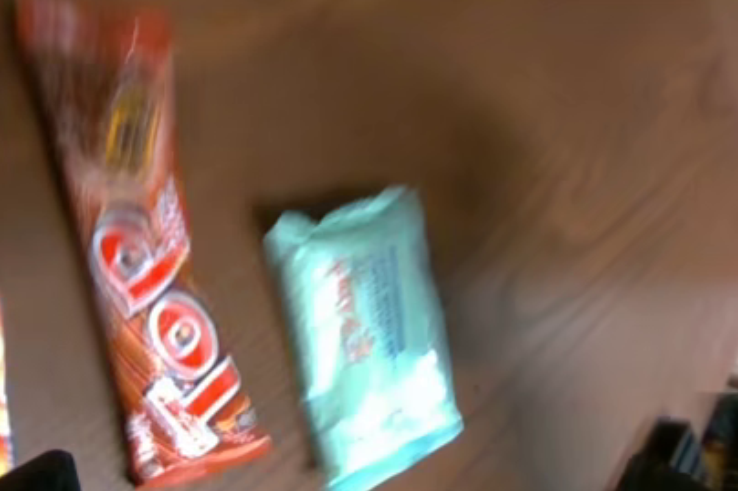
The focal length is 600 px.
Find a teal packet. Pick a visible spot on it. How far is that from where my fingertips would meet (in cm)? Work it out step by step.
Where the fingertips would meet: at (337, 486), depth: about 9.5 cm
Teal packet: at (349, 260), depth: about 25.0 cm
Forward = object depth - fingertip depth = 25.0 - 9.5 = 15.5 cm
Right of the fingertips: about 0.3 cm
Down from the fingertips: about -4.1 cm
Straight-line distance = sqrt(forward^2 + right^2 + down^2) = sqrt(15.5^2 + 0.3^2 + (-4.1)^2) = 16.0 cm
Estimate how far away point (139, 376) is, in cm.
18.9
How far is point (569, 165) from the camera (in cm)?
40.3
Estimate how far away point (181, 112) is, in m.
0.22
